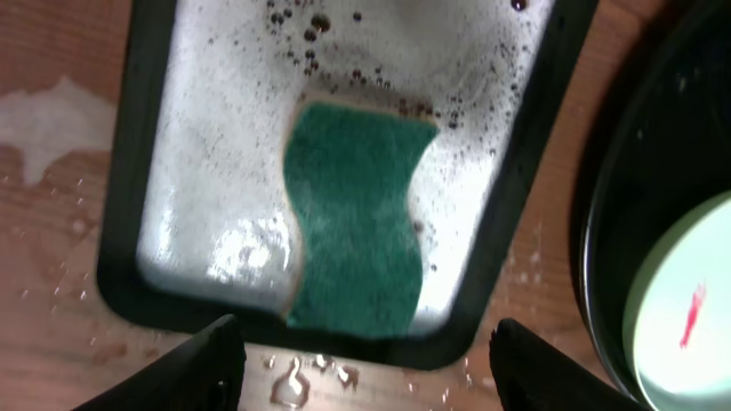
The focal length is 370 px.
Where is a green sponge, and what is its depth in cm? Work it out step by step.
Location: (356, 148)
Edge pixels: (342, 333), (364, 111)
Span in the image = sqrt((364 - 342)^2 + (333 - 111)^2) = 223 px
Physical span: about 11.3 cm
Distance from the camera = focal length * physical span / span in the image = 370 * 11.3 / 223 = 18.7 cm
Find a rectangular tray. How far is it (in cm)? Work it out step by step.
Location: (473, 57)
Edge pixels: (117, 130), (529, 187)
Span in the image = sqrt((529 - 117)^2 + (187 - 130)^2) = 416 px
Physical span: about 20.4 cm
Distance from the camera = focal length * physical span / span in the image = 370 * 20.4 / 416 = 18.1 cm
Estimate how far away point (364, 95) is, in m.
0.187
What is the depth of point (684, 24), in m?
0.204
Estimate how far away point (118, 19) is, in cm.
17.5
